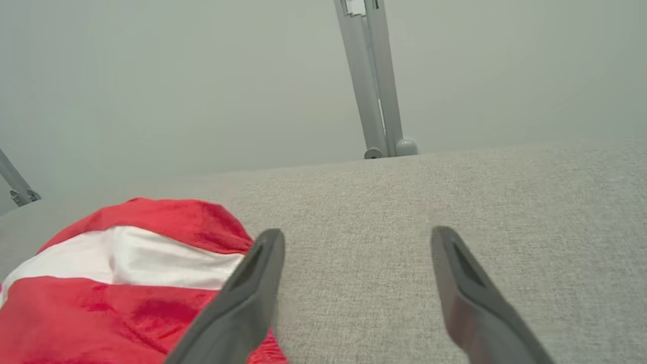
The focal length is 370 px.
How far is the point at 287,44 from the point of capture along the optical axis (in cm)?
60.8

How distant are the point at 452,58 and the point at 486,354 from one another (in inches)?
22.07

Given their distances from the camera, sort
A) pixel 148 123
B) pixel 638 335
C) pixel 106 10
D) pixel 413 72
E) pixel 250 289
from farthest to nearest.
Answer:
1. pixel 148 123
2. pixel 106 10
3. pixel 413 72
4. pixel 638 335
5. pixel 250 289

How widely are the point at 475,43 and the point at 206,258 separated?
50.2cm

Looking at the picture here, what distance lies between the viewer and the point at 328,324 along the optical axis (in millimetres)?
205

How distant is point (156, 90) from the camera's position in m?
0.73

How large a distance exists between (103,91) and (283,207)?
0.62 m

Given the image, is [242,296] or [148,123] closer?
[242,296]

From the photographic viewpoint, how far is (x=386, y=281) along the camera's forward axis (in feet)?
0.72

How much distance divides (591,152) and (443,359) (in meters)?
0.23

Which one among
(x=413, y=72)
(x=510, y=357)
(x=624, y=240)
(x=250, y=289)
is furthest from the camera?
(x=413, y=72)

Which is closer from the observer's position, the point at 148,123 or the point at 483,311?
the point at 483,311

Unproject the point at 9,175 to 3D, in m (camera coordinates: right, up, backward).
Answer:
(-0.822, 0.015, -0.990)

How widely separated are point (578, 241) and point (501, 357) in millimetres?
190

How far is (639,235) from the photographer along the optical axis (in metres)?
0.20

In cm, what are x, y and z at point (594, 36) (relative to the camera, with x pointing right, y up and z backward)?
(36.6, 19.7, -48.3)

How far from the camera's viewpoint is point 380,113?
63.5 cm

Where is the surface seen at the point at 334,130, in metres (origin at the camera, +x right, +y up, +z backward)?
(0.021, 0.091, -0.665)

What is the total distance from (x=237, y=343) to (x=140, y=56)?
0.74m

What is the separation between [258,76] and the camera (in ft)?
2.14

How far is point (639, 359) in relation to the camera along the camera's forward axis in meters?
0.15

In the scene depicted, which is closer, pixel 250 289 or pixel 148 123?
pixel 250 289

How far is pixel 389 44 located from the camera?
22.58 inches
